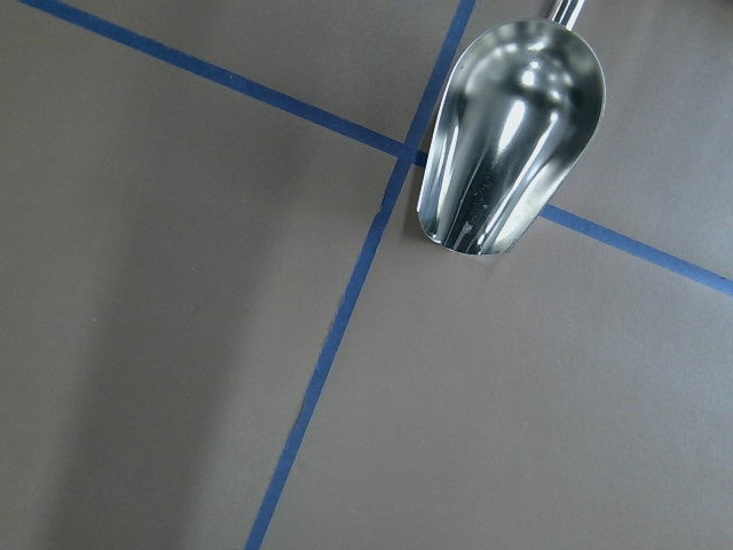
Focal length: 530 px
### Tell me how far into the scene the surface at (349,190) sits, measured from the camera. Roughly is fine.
Estimated at 36 cm.

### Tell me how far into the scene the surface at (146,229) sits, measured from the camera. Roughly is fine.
Estimated at 35 cm.

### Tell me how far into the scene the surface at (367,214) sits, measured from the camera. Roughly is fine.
Estimated at 36 cm.

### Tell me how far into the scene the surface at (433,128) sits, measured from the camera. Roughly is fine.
Estimated at 36 cm.

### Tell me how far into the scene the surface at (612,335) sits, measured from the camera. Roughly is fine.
Estimated at 38 cm.

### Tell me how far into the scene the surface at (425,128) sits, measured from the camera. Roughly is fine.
Estimated at 36 cm.

